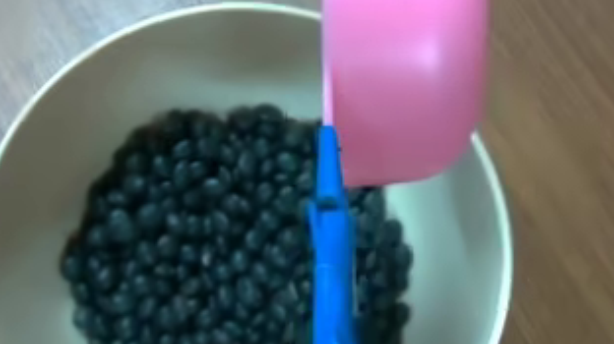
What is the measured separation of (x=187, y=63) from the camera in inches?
9.57

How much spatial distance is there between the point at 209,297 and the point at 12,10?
0.639ft

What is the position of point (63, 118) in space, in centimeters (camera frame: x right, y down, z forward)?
(-8.1, -1.7, 22.1)

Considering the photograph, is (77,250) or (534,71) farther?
(534,71)

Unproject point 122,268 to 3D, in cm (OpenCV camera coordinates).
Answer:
(-6.7, 3.5, 23.4)

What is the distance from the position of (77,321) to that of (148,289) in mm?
27

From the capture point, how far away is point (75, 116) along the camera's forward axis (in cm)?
22.6

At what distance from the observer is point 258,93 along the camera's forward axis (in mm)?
264

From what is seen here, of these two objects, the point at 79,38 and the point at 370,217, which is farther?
the point at 79,38

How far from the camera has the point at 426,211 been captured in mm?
251

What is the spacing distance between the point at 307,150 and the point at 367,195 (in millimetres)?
30

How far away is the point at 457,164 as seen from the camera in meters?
0.227

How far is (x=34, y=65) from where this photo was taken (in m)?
0.327

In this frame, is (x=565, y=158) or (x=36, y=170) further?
(x=565, y=158)

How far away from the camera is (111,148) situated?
24.7 cm

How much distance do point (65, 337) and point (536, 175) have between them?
0.778 ft

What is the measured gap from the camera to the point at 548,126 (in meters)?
0.340
